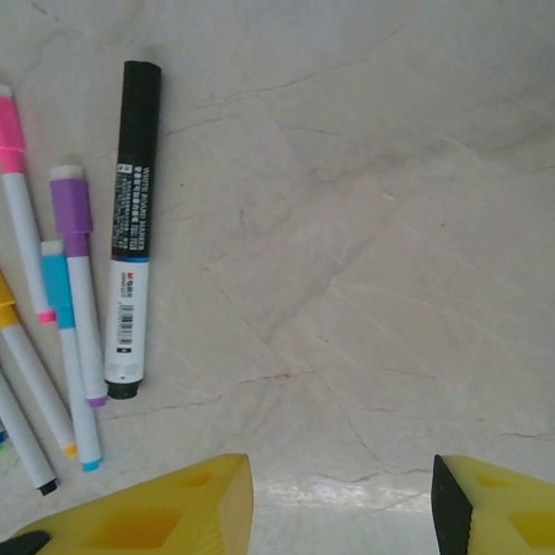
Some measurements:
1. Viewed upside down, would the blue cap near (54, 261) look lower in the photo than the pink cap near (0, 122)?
No.
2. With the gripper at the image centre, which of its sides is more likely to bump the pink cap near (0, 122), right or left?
Left.
